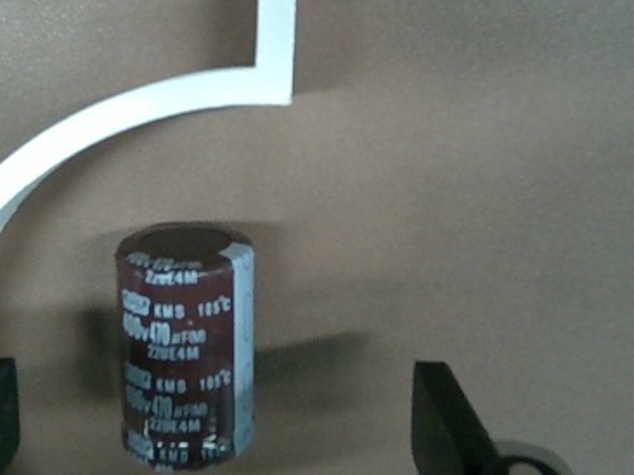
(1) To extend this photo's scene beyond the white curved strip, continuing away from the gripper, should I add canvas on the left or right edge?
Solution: left
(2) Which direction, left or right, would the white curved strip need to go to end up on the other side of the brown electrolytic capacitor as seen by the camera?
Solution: right
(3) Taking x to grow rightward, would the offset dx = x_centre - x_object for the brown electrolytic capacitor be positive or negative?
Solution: positive
